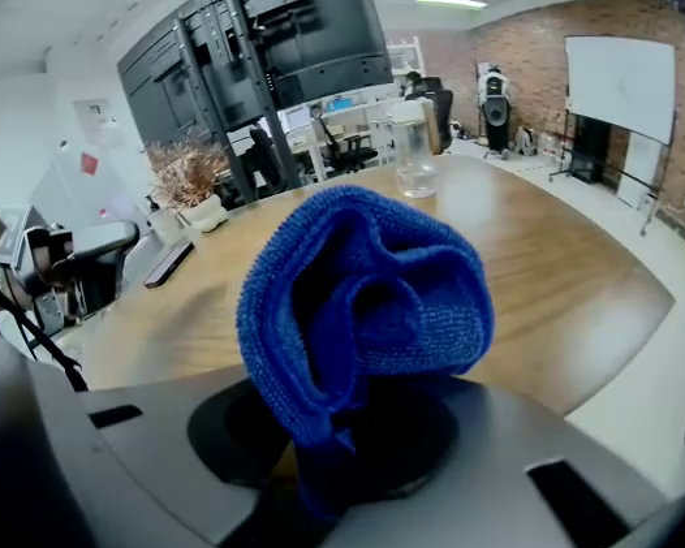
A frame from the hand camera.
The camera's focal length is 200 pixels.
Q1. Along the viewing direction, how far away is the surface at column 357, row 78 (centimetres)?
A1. 49.1

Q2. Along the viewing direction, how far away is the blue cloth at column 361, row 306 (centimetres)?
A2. 7.1

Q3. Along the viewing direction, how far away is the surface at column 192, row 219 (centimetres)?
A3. 44.4

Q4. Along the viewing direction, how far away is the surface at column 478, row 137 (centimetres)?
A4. 279.3

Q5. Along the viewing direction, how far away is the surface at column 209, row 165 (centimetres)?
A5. 39.2

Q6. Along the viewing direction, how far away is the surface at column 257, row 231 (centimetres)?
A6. 38.6

